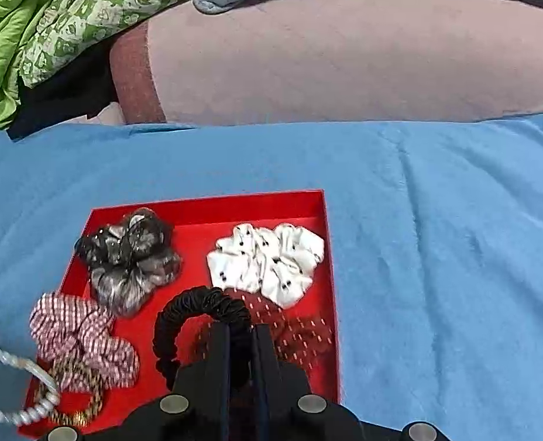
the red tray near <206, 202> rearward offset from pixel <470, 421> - 14 cm
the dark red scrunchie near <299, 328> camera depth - 23 cm
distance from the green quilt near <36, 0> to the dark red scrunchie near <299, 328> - 69 cm
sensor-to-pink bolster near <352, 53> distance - 43 cm
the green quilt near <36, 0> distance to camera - 46 cm
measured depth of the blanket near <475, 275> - 28 cm
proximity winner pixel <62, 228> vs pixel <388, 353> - pixel <388, 353>
